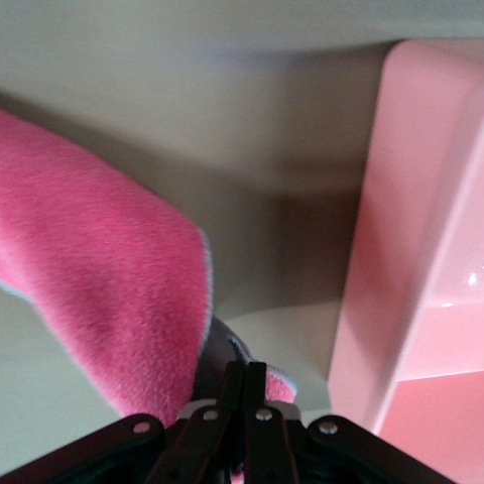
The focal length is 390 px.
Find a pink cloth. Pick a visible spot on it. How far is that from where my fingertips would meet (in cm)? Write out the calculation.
Where the fingertips would meet: pixel (249, 385), depth ≈ 16.4 cm
Pink cloth: pixel (109, 264), depth ≈ 18.2 cm
Ahead = object depth − fingertip depth = 18.2 − 16.4 = 1.8 cm
Right of the fingertips ≈ -6.6 cm
Down from the fingertips ≈ -5.0 cm
Straight-line distance = √(ahead² + right² + down²) = √(1.8² + (-6.6)² + (-5.0)²) = 8.5 cm
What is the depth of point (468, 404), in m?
0.36
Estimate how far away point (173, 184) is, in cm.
22.3
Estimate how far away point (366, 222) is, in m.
0.23
